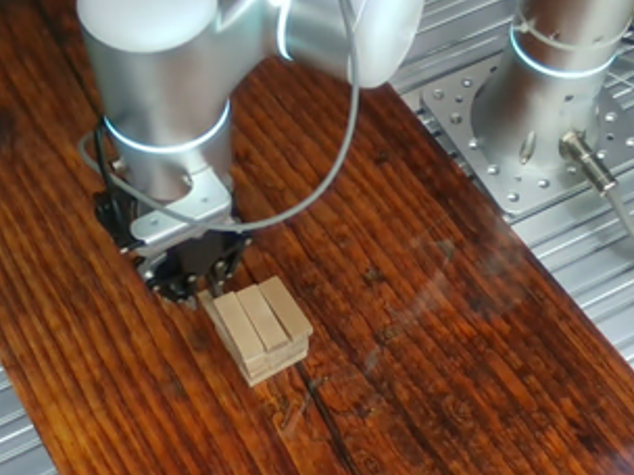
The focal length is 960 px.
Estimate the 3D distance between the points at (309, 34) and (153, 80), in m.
0.126
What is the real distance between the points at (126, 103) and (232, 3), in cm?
10.7
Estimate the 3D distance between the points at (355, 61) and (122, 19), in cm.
18.0
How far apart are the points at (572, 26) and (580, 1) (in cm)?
3.6
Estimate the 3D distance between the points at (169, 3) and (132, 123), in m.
0.124
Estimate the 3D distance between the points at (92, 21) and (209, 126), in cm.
13.3
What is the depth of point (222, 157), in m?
0.796
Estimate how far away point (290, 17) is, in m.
0.720
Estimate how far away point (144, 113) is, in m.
0.709
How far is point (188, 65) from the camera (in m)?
0.677
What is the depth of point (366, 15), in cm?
69.8
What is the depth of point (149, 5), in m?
0.622
